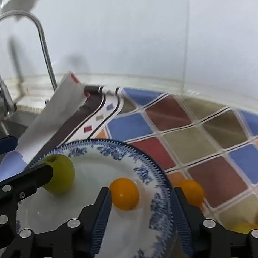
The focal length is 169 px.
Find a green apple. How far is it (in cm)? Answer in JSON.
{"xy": [60, 176], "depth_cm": 17.7}
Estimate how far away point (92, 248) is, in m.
0.065
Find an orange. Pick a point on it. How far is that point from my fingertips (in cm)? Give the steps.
Where the fingertips would meet: pixel (142, 192), depth ≈ 12.9 cm
Orange: pixel (124, 193), depth ≈ 17.2 cm
Ahead = object depth - fingertip depth = 17.2 - 12.9 = 4.3 cm
Right of the fingertips ≈ -1.8 cm
Down from the fingertips ≈ 1.4 cm
Total distance = √(ahead² + right² + down²) = √(4.3² + (-1.8)² + 1.4²) = 4.9 cm
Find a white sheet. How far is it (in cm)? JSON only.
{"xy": [56, 119], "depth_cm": 29.3}
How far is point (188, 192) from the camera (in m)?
0.174
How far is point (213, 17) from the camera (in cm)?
18.8
